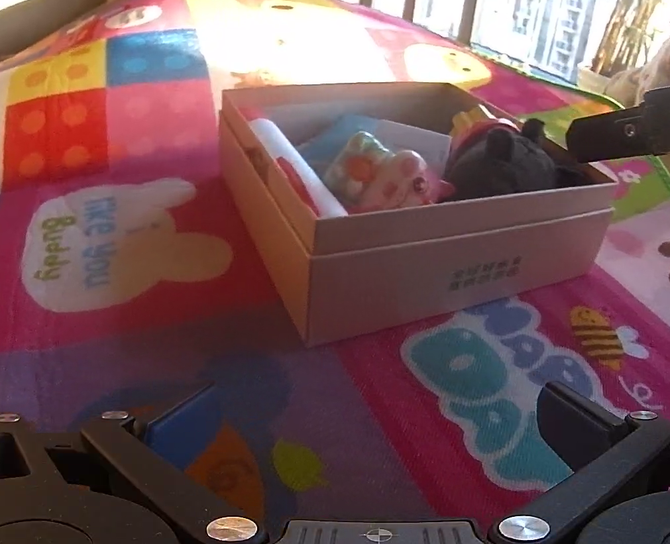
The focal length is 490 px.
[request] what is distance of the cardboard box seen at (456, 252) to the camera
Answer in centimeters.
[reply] 22.6 cm
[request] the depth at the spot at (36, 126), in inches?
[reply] 14.2 in
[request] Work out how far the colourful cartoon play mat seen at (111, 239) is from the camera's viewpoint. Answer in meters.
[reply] 0.291 m
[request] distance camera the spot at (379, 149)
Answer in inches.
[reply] 10.0 in
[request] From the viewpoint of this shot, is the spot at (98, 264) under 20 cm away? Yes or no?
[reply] No
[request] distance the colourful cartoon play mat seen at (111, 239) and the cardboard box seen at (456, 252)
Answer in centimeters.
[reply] 20.8 cm
